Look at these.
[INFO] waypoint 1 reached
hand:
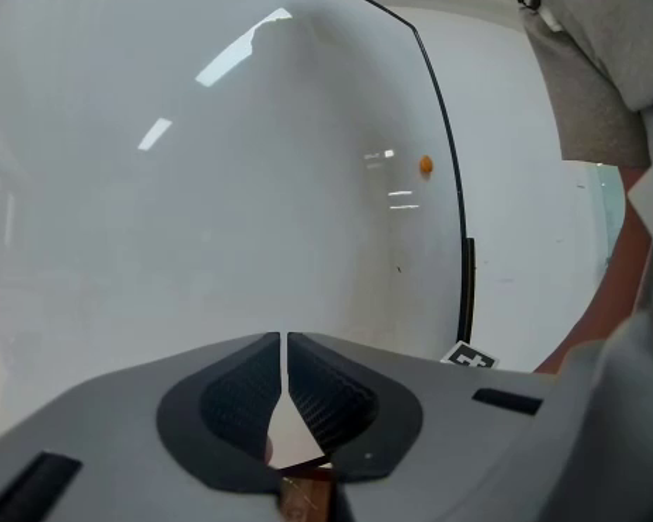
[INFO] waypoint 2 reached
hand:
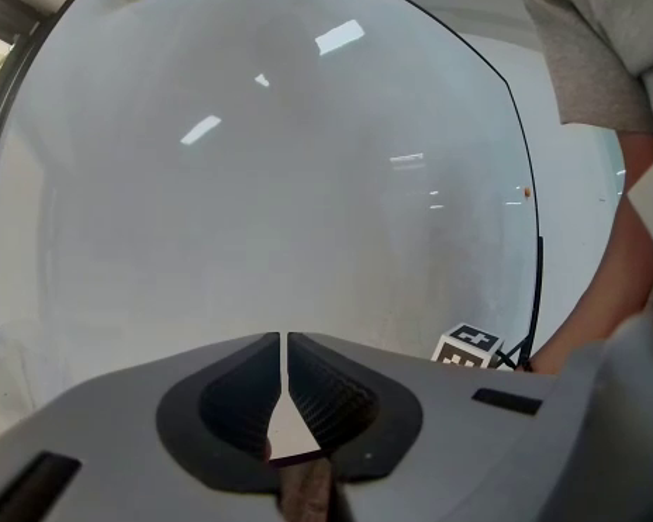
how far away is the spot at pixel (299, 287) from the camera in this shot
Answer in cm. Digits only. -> 20.7
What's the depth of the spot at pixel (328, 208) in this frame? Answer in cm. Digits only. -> 21.5
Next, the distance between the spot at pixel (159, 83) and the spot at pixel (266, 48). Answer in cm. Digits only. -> 12.9
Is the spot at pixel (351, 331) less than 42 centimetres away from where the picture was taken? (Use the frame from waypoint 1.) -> yes
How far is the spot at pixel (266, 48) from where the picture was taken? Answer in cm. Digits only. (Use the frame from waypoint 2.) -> 16.4
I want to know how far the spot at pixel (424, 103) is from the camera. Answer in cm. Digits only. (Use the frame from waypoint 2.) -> 27.7
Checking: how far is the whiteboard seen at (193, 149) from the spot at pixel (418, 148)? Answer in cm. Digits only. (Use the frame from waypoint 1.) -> 34.2
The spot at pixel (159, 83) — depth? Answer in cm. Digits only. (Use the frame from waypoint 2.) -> 12.3
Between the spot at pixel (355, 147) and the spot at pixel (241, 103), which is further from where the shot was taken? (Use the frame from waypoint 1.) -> spot at pixel (355, 147)
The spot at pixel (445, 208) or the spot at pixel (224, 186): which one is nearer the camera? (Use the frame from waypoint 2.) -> spot at pixel (224, 186)
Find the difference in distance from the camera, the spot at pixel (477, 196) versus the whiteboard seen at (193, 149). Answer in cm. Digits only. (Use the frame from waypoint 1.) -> 25.0
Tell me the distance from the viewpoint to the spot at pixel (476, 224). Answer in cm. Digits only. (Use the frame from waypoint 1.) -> 41.5
